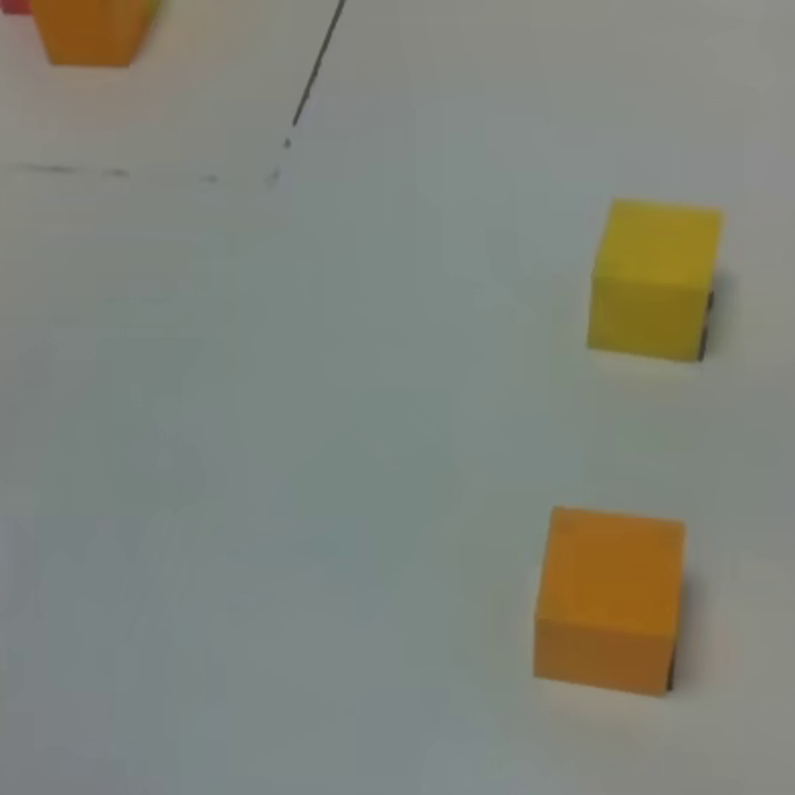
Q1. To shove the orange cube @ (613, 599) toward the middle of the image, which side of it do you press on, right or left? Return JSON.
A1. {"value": "right"}

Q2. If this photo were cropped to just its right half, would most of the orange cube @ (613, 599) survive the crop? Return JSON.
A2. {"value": "yes"}

